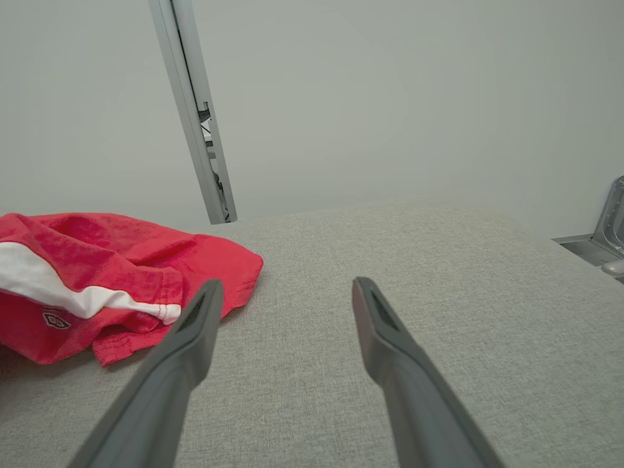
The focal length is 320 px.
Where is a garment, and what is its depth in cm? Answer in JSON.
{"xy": [51, 285], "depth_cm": 20.5}
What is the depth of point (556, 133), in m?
0.683
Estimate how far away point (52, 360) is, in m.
0.218
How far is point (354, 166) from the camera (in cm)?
70.2
